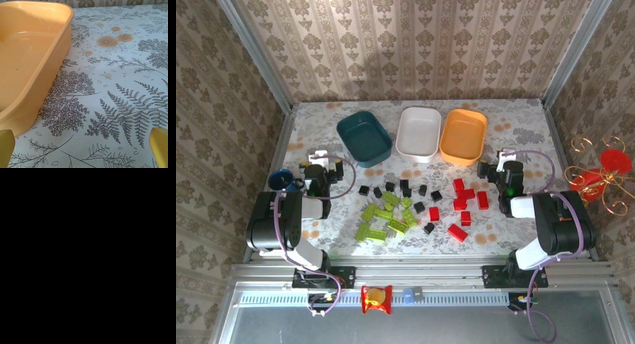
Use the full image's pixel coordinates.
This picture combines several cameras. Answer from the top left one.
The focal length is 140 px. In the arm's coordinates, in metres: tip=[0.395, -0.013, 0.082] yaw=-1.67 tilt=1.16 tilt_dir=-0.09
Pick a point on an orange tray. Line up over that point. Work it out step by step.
Orange tray: at (13, 66)
Where the gripper would land: (84, 159)
Error right in the image ~ -0.118 m
Error up in the image ~ 0.144 m
Image right, in the arm's axes = (cos(yaw), sin(yaw)) = (cos(-1.67), sin(-1.67)) = (-0.099, -0.995)
Image up, in the arm's axes = (-sin(yaw), cos(yaw)) = (0.995, -0.099)
Move = error right * image right + error up * image up = -0.118 * (-0.099, -0.995) + 0.144 * (0.995, -0.099) = (0.155, 0.103) m
New position = tip + move = (0.395, -0.013) + (0.155, 0.103) = (0.550, 0.090) m
Length of the move = sqrt(0.155**2 + 0.103**2) = 0.186 m
Lined up to begin with (within 0.02 m)? 0.186 >= 0.02, so no
